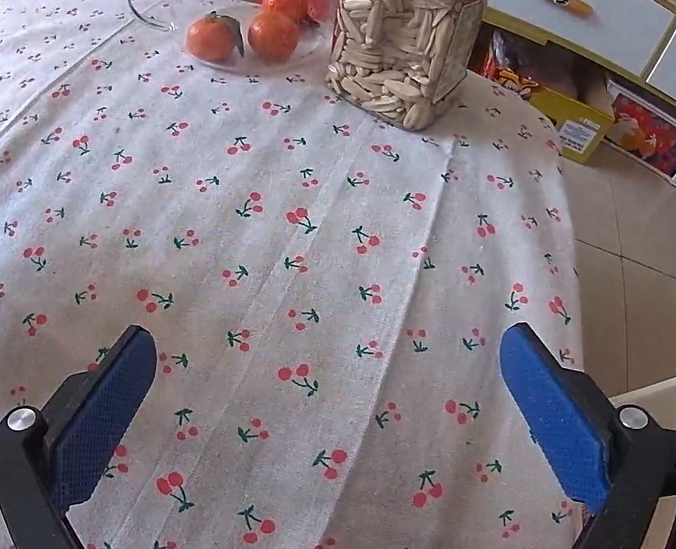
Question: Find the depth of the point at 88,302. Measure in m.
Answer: 0.191

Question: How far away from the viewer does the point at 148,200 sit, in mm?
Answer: 225

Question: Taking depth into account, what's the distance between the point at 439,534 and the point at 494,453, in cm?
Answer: 4.8

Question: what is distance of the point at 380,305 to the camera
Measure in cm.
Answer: 21.4

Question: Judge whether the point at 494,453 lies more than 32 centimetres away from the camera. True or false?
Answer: False

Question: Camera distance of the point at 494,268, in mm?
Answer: 235

